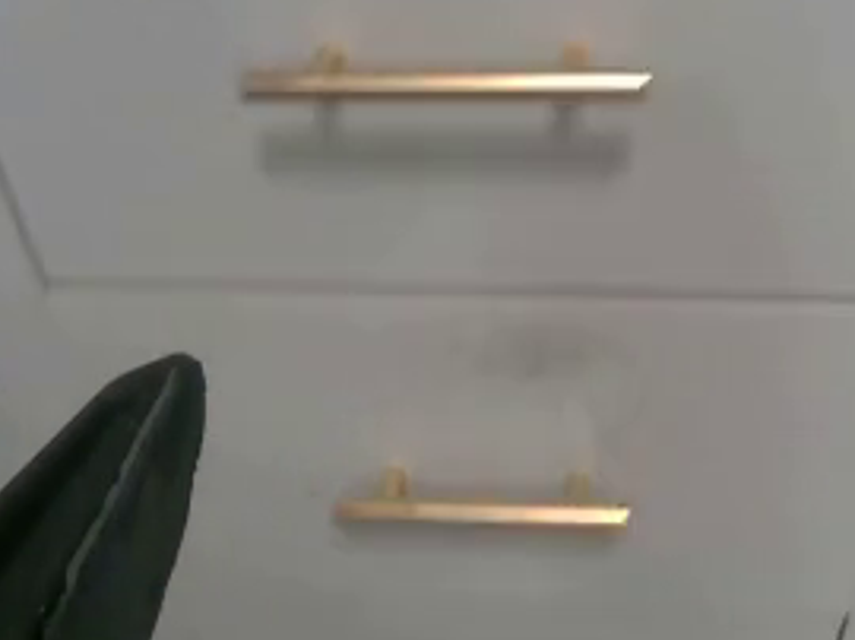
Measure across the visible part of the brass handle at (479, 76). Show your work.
Physical size ≈ 14.8 cm
Edge pixels: (245, 76), (650, 76)
Size in the image = 650 − 245 = 405 px
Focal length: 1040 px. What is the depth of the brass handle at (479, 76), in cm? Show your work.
Depth = focal length × physical size / size in the image = 1040 × 14.8 / 405 = 38.0 cm
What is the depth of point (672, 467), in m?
0.55
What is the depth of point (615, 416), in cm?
52.5
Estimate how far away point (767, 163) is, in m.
0.42
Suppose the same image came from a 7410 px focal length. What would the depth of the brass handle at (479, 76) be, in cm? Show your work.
Depth = focal length × physical size / size in the image = 7410 × 14.8 / 405 = 270.8 cm
